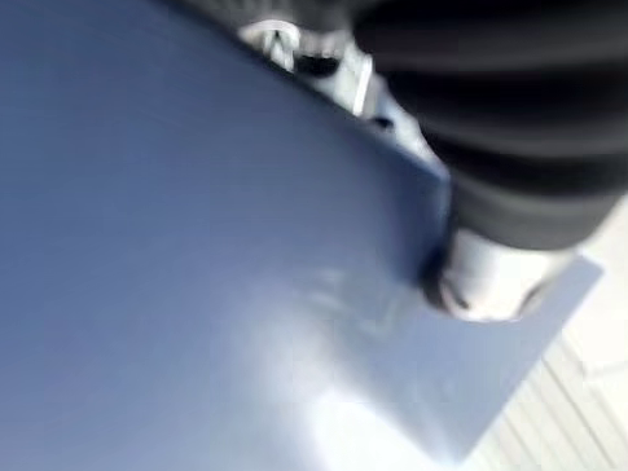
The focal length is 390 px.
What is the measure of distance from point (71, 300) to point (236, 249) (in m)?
0.030

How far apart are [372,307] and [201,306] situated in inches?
1.79

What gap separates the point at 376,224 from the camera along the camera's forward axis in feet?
0.309

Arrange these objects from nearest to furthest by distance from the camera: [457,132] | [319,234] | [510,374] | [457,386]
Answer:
[457,132] → [319,234] → [510,374] → [457,386]

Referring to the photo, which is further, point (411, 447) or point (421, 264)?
point (411, 447)

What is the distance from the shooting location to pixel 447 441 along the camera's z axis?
0.624 feet

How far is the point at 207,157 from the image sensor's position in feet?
0.233

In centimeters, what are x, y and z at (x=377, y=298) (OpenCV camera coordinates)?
(1.6, 1.6, 10.3)

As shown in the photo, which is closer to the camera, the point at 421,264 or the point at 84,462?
the point at 84,462

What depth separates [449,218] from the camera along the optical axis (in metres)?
0.084

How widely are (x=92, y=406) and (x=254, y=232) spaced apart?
4.4cm

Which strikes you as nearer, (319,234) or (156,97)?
(156,97)

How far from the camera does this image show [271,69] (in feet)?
0.235

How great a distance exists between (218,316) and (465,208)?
0.054 meters

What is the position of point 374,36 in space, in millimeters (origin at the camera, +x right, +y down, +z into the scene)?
(9, -30, 59)

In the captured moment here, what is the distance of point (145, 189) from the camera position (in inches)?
2.65

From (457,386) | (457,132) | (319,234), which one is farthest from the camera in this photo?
(457,386)

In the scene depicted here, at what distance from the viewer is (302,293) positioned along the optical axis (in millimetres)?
91

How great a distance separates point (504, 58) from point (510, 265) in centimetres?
4.5

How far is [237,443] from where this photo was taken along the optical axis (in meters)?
0.094

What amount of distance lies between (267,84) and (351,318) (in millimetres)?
60

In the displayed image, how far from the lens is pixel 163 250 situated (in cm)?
7.1

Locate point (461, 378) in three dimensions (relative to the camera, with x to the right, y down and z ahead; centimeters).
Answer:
(6.6, 6.4, 17.9)
